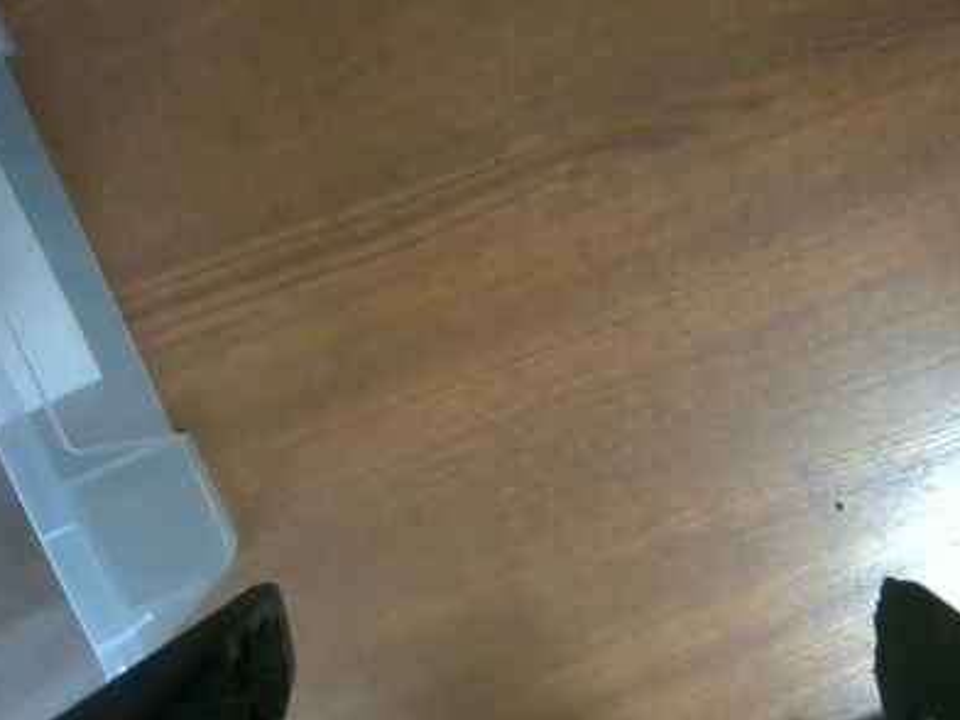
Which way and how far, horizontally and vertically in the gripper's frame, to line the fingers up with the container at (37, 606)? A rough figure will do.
27 cm left and 22 cm down

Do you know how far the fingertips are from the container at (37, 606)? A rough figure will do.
42 cm

